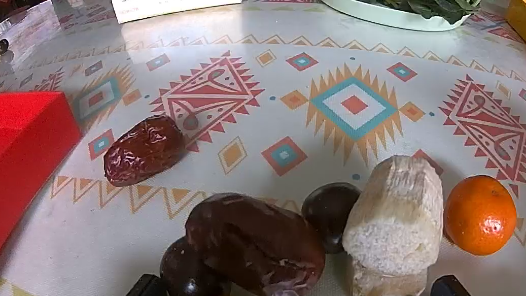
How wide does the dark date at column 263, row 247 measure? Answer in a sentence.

Side to side, the width of the dark date at column 263, row 247 is about 2.6 cm.

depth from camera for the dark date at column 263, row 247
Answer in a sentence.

The dark date at column 263, row 247 is at a depth of 8.5 cm.

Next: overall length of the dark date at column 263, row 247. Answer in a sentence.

End to end, the dark date at column 263, row 247 spans about 4.4 cm.

